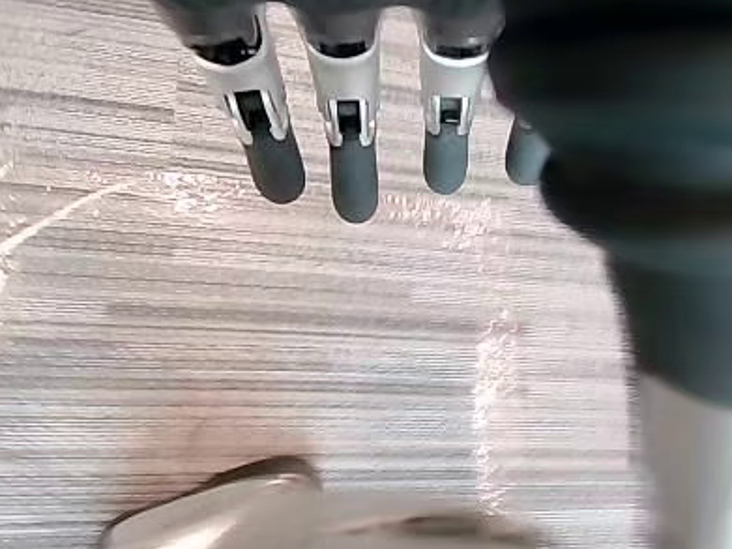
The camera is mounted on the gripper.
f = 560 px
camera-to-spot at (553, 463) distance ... 556 mm.
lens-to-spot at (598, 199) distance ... 65 mm.
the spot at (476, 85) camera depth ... 148 mm.
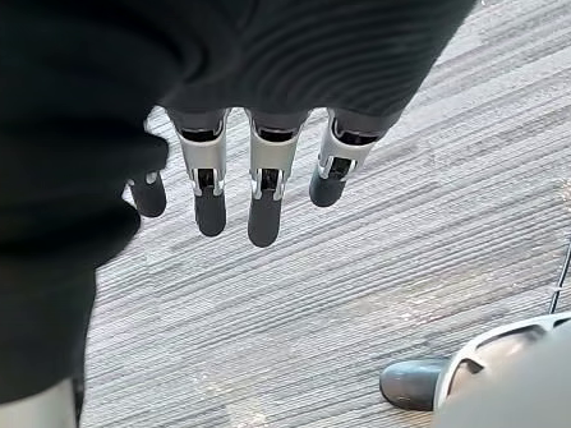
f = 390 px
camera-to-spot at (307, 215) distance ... 606 mm.
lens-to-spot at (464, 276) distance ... 540 mm.
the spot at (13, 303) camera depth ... 44 mm.
